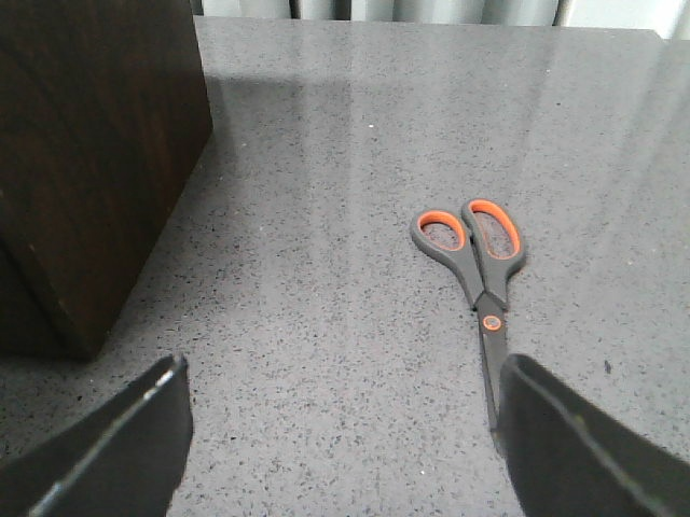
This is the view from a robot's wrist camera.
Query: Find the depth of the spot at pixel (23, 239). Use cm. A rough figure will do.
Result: 24 centimetres.
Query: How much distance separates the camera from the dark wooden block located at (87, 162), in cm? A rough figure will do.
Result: 28 centimetres.
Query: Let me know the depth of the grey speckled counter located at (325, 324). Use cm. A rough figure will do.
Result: 33 centimetres.
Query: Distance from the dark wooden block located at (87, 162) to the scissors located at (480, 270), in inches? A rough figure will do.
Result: 10 inches.
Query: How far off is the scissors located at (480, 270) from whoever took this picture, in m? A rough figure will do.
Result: 0.36 metres.
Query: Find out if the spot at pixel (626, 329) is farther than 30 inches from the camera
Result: Nope.
